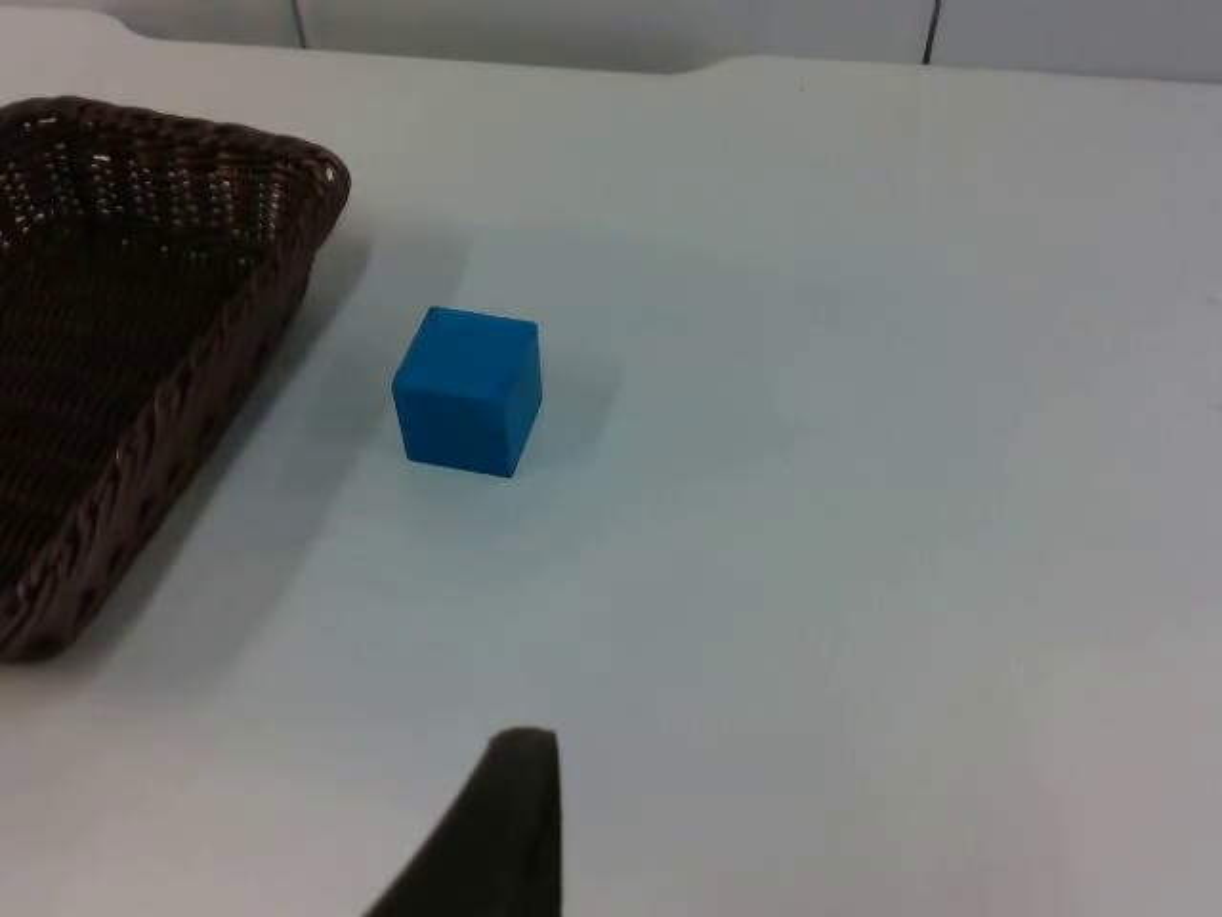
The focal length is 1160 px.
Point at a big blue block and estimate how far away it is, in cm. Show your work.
Pixel: (468, 381)
Endpoints: (454, 466), (480, 313)
Apparent size = sqrt((480 - 454)**2 + (466 - 313)**2) = 155 px
Actual size ~ 6.7 cm
Depth = focal length * actual size / apparent size = 1160 * 6.7 / 155 = 50.1 cm
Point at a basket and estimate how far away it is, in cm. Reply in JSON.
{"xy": [163, 237], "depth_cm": 59.5}
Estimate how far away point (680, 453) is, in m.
0.516
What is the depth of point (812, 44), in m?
0.728
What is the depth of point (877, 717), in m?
0.429
